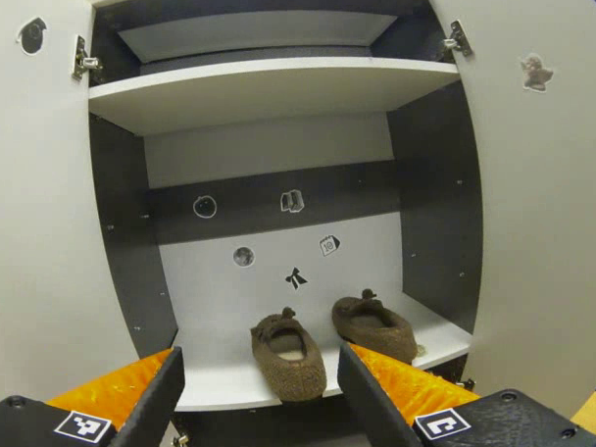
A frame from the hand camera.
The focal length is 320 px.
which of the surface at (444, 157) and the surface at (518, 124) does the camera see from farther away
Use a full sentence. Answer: Between the surface at (444, 157) and the surface at (518, 124), the object deeper in the scene is the surface at (444, 157).
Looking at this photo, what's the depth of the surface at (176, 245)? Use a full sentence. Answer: The distance between the camera and the surface at (176, 245) comes out to 20.6 inches.
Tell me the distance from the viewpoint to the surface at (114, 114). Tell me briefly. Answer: The surface at (114, 114) sits 12.5 inches from the camera.
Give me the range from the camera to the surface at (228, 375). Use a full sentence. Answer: The photo places the surface at (228, 375) at a depth of 15.4 inches.
